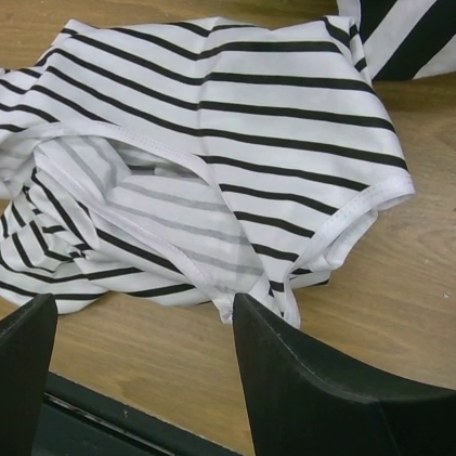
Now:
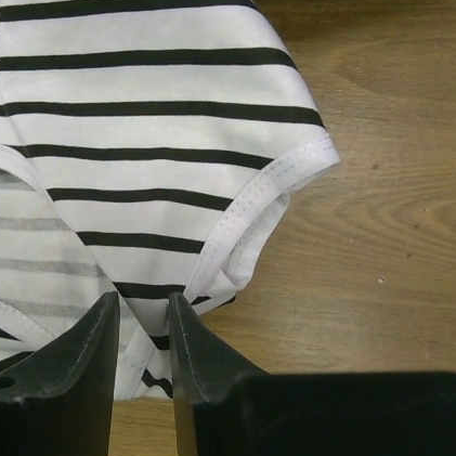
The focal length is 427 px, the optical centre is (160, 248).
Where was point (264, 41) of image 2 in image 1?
[375, 113]
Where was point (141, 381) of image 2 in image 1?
hidden
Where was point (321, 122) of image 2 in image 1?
[405, 167]
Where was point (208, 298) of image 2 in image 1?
[309, 272]
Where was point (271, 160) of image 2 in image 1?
[367, 186]
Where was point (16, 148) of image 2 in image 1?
[201, 157]
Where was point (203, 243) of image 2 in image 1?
[314, 232]
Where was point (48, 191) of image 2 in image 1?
[219, 185]
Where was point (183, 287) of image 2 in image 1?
[297, 256]
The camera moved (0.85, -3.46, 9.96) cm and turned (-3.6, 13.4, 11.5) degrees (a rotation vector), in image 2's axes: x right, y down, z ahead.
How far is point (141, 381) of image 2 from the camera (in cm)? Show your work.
In image 1: hidden, so can't triangulate
Depth by eye ≈ 17.1 cm
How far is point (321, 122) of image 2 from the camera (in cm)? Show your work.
In image 1: (405, 167)
Lens distortion: small
With the camera's turn undone = (405, 167) rotated by (3.6, -13.4, -11.5) degrees = (268, 113)
Parallax in x = 268 - 321 = -53 px
Pixels from centre = 268 - 160 = 108 px
Depth = (focal length · move right - pixels from centre · move ahead) / parallax = (427 · 0.85 - 108 · 9.96) / (-53) = (362.95 - 1075.68) / (-53) = -712.73 / (-53) = 13.4 cm
